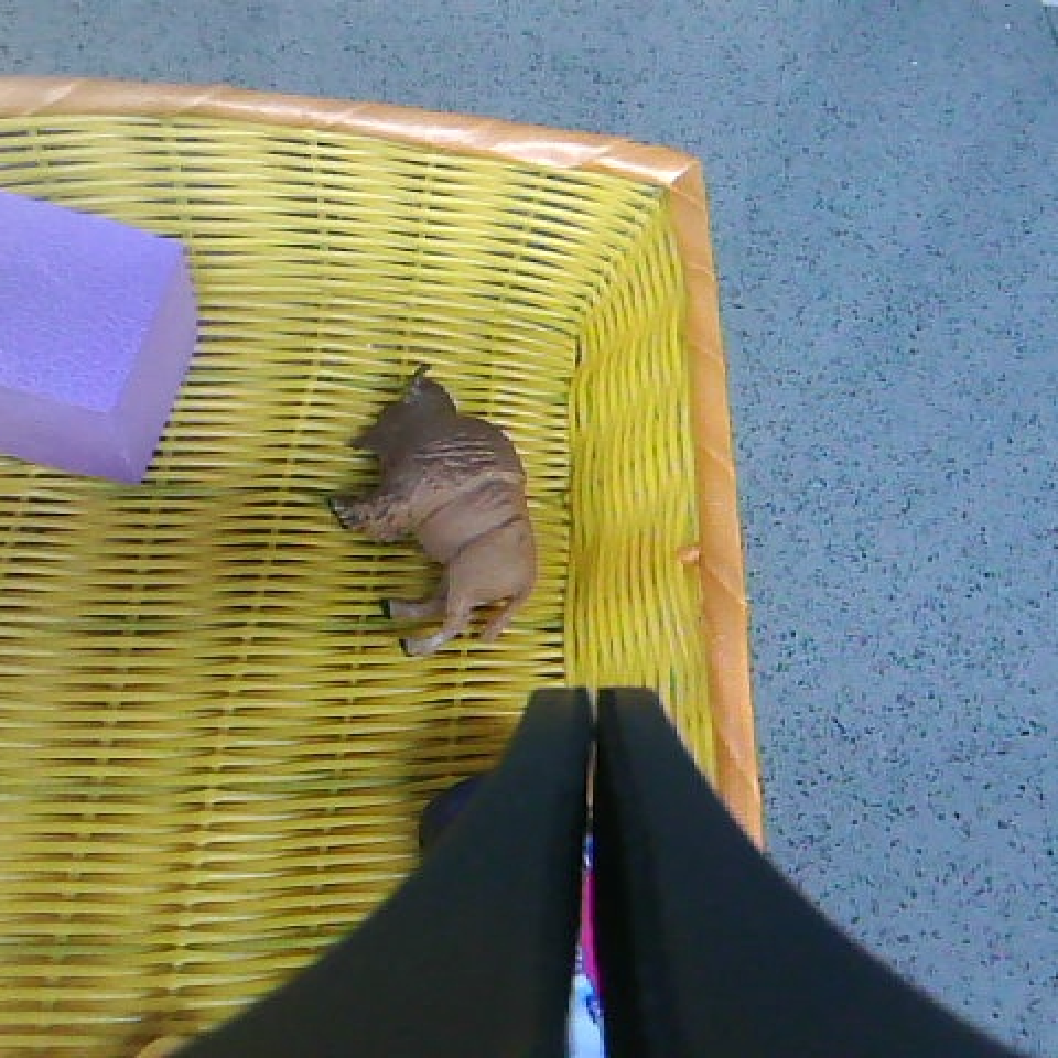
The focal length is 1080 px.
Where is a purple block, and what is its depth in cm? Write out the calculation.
Pixel: (42, 342)
Edge pixels: (8, 452), (85, 214)
Size in pixels = sqrt((85 - 8)^2 + (452 - 214)^2) = 250 px
True size: about 7.7 cm
Distance from the camera = focal length * true size / size in pixels = 1080 * 7.7 / 250 = 33.3 cm
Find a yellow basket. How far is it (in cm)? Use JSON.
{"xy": [170, 743], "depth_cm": 32.7}
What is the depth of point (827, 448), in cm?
41.5
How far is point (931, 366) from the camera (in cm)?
44.0
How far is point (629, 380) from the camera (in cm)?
37.3
